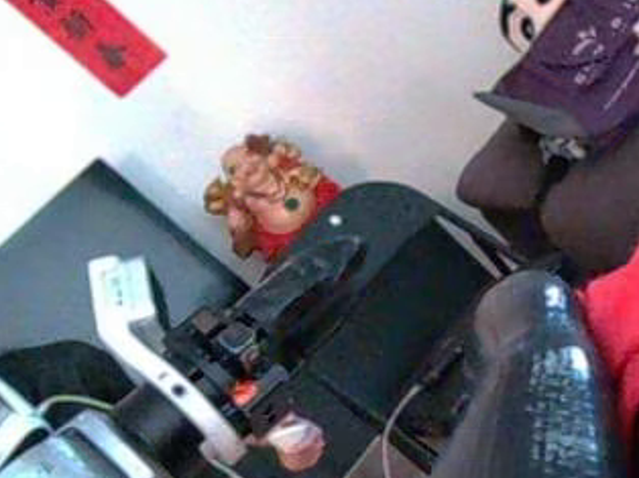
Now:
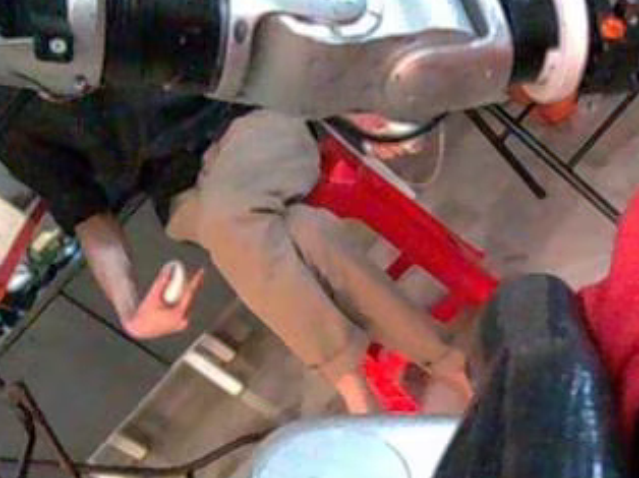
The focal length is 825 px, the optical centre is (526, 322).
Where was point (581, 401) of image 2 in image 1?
on the gripper
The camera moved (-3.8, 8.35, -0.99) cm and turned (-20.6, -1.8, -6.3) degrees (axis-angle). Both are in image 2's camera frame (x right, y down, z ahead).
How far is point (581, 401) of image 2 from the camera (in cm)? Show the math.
Same point in image 1: it moves with the camera, so can't triangulate
Estimated depth ≈ 6.3 cm
